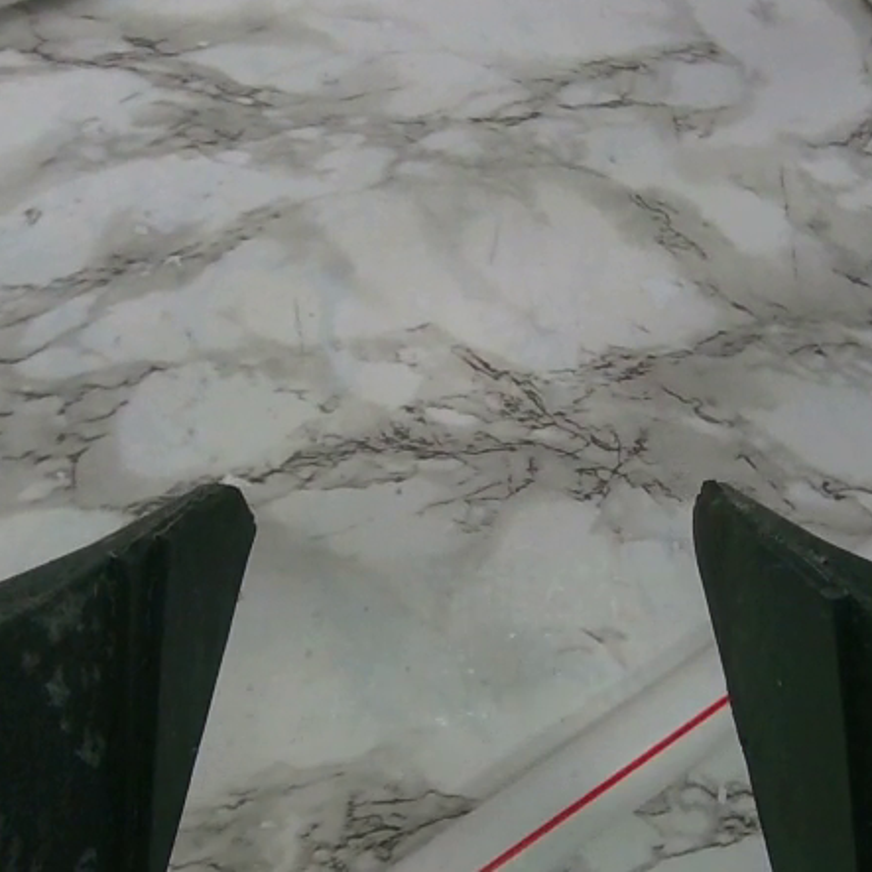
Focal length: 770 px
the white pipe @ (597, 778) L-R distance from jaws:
0.036 m right
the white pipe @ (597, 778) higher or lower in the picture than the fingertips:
lower
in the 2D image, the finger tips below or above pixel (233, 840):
above
